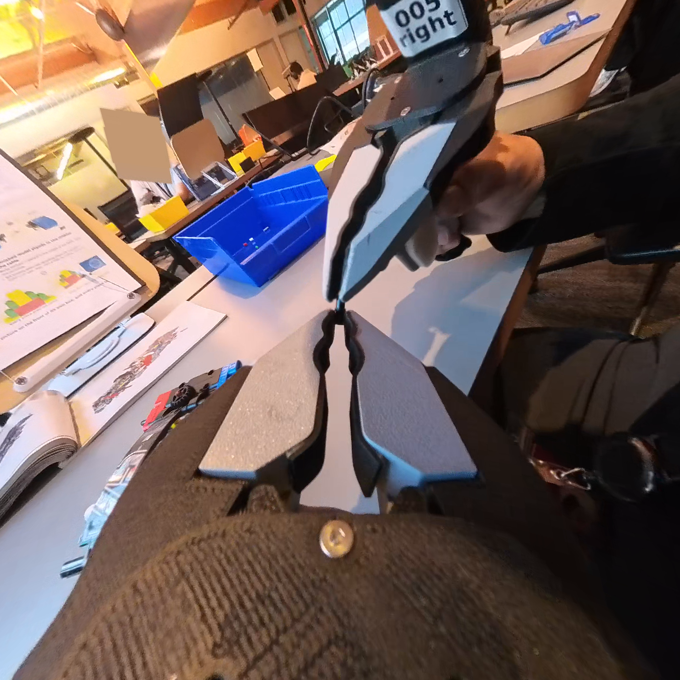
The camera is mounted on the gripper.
which is nearer, the blue bin at pixel (265,228) or the picture board at pixel (44,257)
The picture board is closest.
What depth does the camera see the spot at (128,264) at? Measure in millimetres.
Close to 535 mm.
Let me know the depth of the spot at (263,259). Measure in millimetres.
Maybe 447 mm.
